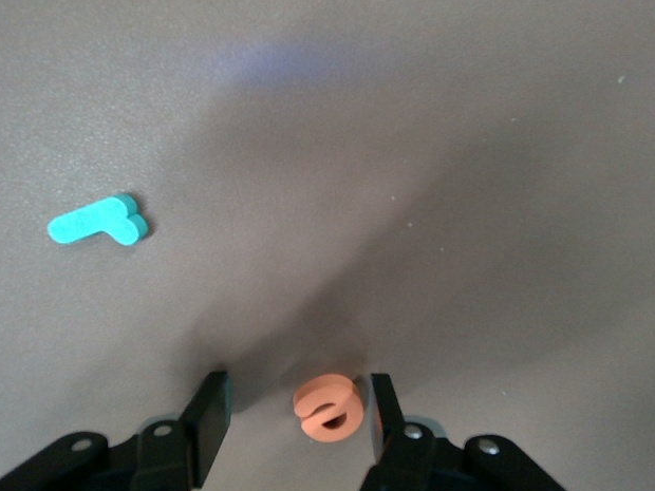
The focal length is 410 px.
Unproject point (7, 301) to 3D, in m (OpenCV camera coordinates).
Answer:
(-0.108, 0.019, 0.138)

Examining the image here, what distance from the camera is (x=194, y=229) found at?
0.138m

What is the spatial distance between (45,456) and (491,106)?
0.166m

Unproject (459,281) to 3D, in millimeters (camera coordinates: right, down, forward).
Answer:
(49, 14, 153)

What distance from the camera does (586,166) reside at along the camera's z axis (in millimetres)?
147

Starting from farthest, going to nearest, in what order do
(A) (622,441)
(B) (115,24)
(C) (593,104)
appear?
(A) (622,441) > (C) (593,104) > (B) (115,24)

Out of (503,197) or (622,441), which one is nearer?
(503,197)

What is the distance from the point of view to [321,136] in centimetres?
13.5

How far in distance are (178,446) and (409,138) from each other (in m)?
0.116

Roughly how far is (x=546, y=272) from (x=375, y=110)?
9.1 centimetres

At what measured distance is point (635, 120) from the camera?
0.145 meters

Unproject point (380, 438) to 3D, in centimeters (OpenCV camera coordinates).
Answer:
(1.6, 6.0, 12.5)

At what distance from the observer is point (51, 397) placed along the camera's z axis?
148mm

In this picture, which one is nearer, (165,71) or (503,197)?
(165,71)

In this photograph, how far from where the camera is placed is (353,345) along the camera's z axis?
155mm

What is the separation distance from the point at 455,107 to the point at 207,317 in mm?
113

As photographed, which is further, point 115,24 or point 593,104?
point 593,104

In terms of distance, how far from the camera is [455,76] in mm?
134

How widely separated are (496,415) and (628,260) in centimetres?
8.2

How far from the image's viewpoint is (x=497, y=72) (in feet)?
0.444

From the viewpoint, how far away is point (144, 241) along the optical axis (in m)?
0.137

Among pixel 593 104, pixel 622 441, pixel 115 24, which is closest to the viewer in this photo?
pixel 115 24
